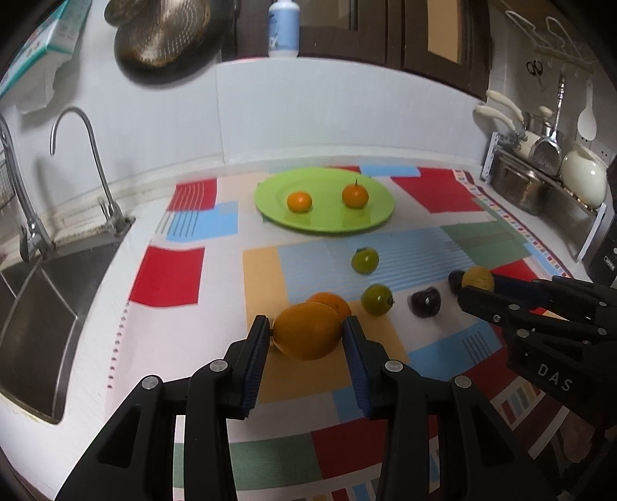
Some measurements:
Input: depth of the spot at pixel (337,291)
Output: approx. 23.3 cm
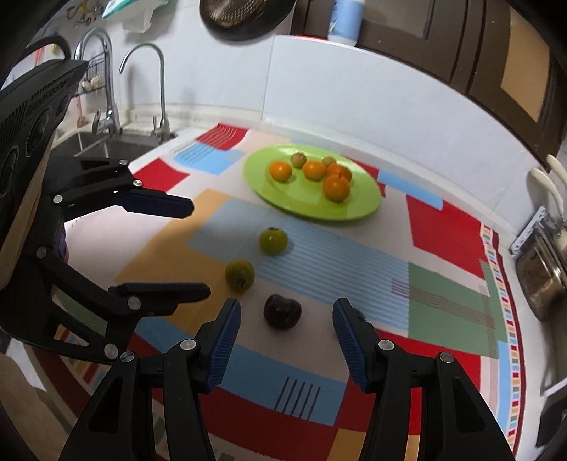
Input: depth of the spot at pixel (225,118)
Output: approx. 43.6 cm
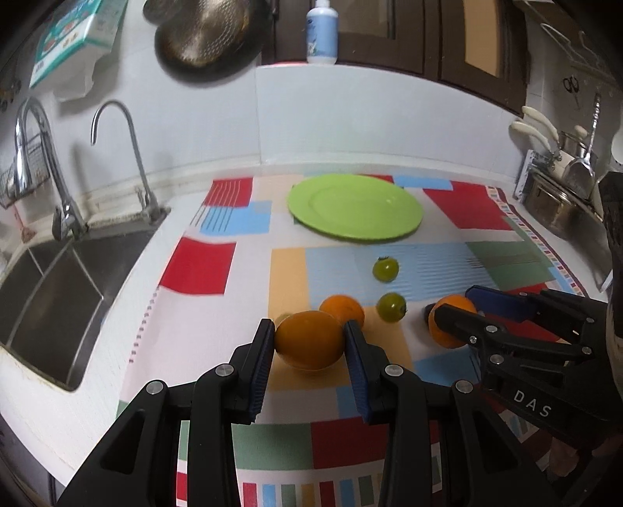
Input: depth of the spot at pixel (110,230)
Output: approx. 39.5 cm
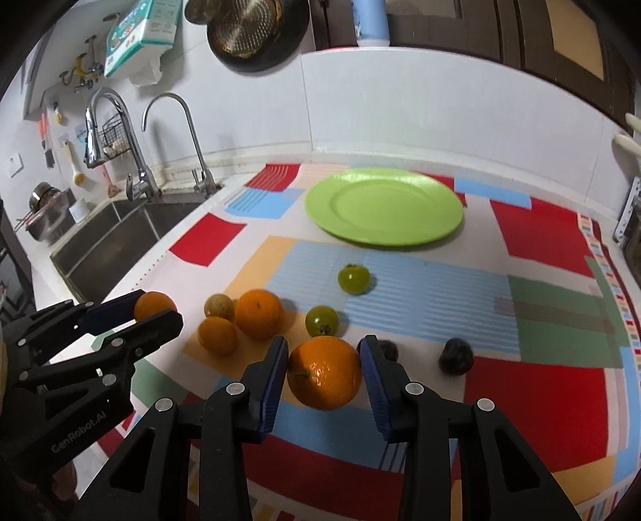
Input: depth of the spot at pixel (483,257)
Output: approx. 24.6 cm
